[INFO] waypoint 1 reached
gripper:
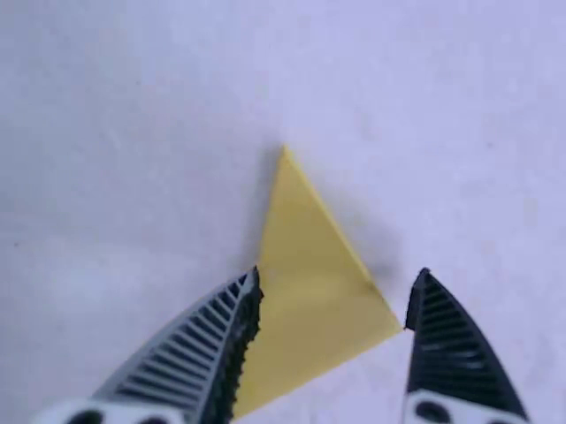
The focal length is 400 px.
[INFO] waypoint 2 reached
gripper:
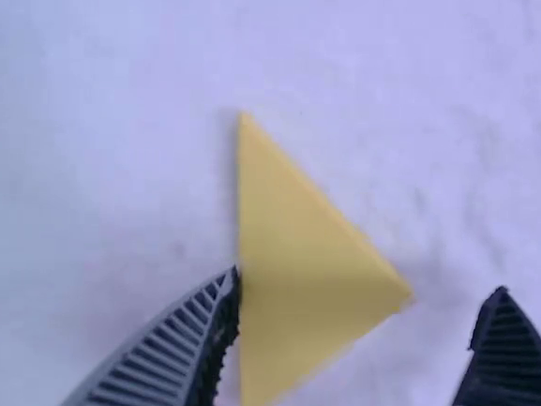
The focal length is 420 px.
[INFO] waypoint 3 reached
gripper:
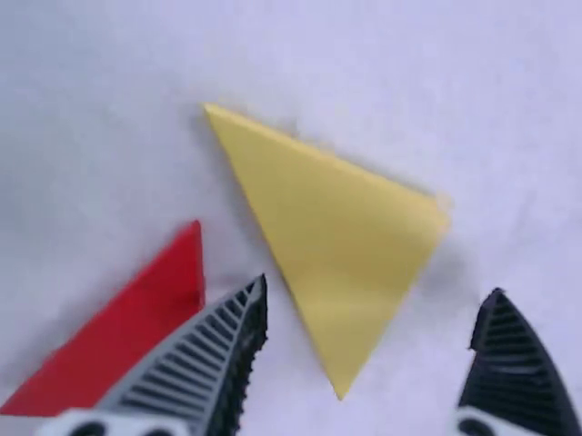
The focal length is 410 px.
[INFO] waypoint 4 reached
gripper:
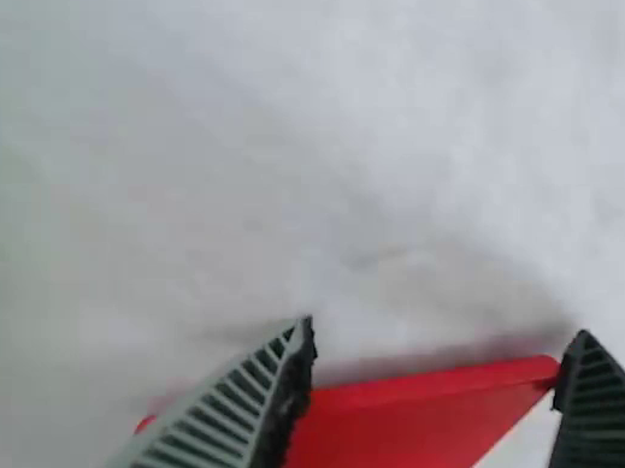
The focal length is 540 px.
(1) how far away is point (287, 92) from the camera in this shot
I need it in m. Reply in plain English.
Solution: The depth at point (287, 92) is 0.098 metres.
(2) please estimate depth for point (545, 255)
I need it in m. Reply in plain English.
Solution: The distance from the camera to point (545, 255) comes out to 0.109 metres.
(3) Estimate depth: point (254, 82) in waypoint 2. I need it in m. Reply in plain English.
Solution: Point (254, 82) in waypoint 2 has a depth from the camera of 0.110 metres.
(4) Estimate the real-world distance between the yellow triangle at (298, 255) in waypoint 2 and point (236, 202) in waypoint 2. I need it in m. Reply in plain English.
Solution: The distance separating the yellow triangle at (298, 255) in waypoint 2 and point (236, 202) in waypoint 2 is roughly 0.023 metres.
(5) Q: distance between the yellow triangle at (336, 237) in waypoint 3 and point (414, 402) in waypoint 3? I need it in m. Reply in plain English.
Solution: The actual distance between the yellow triangle at (336, 237) in waypoint 3 and point (414, 402) in waypoint 3 is close to 0.069 metres.
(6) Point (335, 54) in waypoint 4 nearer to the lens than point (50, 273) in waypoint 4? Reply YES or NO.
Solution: YES.
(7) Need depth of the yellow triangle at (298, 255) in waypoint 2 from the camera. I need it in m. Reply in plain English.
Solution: Looking through the camera, the yellow triangle at (298, 255) in waypoint 2 is about 0.118 metres away.
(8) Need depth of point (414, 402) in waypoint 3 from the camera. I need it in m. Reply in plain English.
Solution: Point (414, 402) in waypoint 3 is at a depth of 0.138 metres.
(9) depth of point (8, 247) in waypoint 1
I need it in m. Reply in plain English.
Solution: Seen from the camera, point (8, 247) in waypoint 1 lies at a depth of 0.123 metres.
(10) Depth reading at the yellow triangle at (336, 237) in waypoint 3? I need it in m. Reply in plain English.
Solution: From where the picture was taken, the yellow triangle at (336, 237) in waypoint 3 is about 0.112 metres away.
